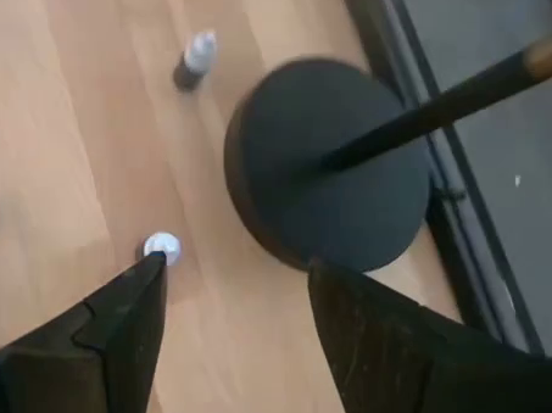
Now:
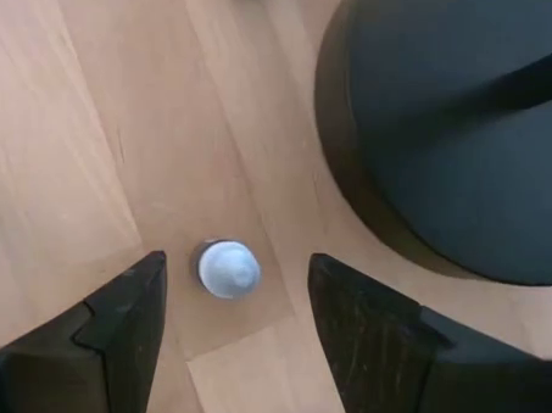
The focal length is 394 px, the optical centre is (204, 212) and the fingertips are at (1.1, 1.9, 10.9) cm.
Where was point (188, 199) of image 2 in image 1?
[141, 207]
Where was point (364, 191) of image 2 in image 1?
[252, 212]
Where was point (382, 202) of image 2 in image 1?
[261, 218]
